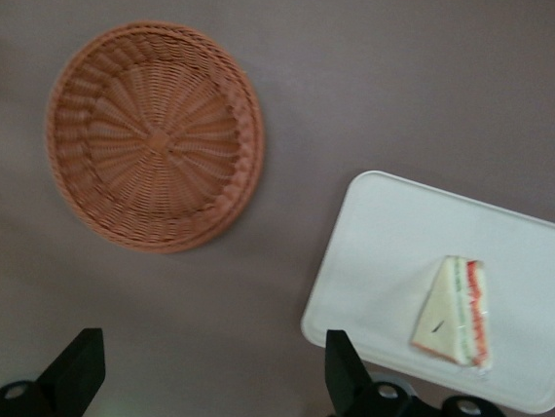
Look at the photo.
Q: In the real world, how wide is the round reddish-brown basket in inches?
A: roughly 11.4 inches
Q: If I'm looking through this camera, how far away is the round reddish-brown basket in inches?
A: roughly 20.4 inches
